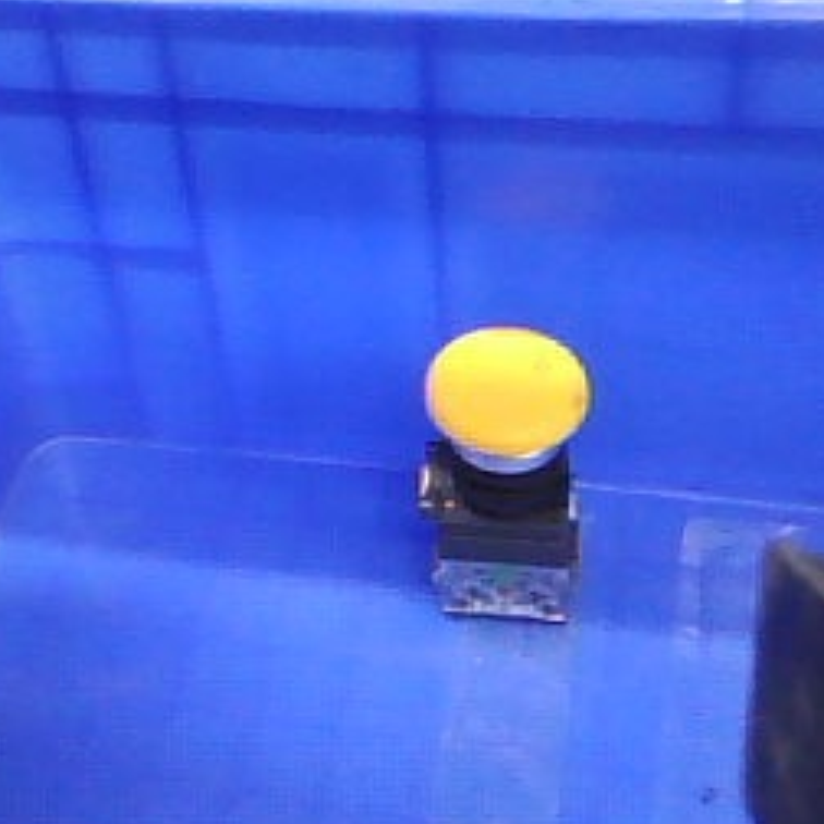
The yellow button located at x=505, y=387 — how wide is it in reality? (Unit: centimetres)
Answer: About 3.7 cm
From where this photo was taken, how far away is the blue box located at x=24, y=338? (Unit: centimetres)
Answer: About 43.8 cm
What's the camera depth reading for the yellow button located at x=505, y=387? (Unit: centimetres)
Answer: About 36.4 cm
